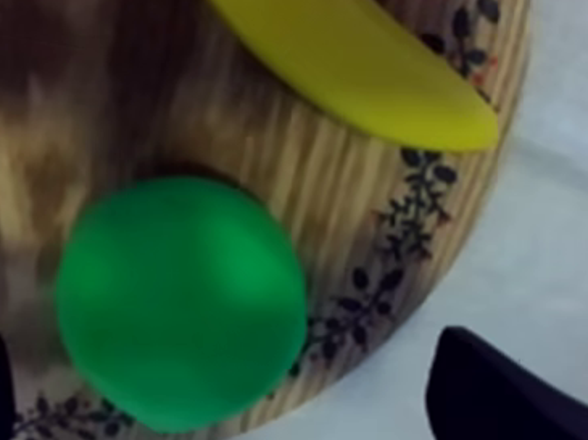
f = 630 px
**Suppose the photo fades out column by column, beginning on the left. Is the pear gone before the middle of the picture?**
yes

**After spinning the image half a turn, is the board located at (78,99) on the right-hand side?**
yes

